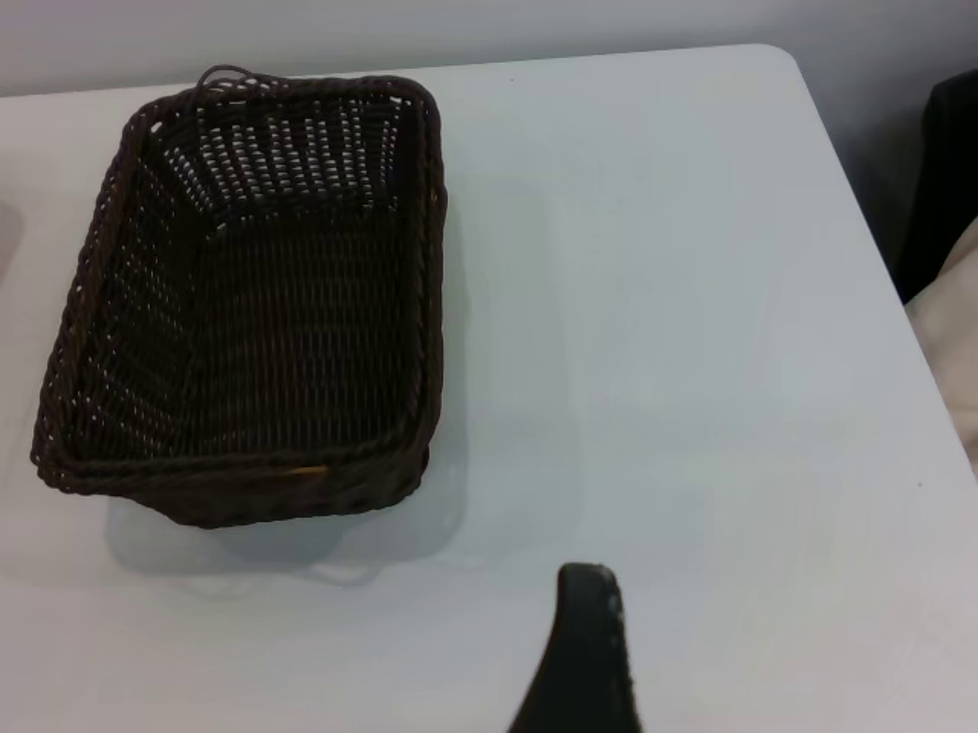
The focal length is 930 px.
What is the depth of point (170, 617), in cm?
53.3
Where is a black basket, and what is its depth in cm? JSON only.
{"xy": [252, 306], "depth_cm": 64.6}
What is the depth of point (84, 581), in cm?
54.6
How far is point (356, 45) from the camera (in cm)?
80.5
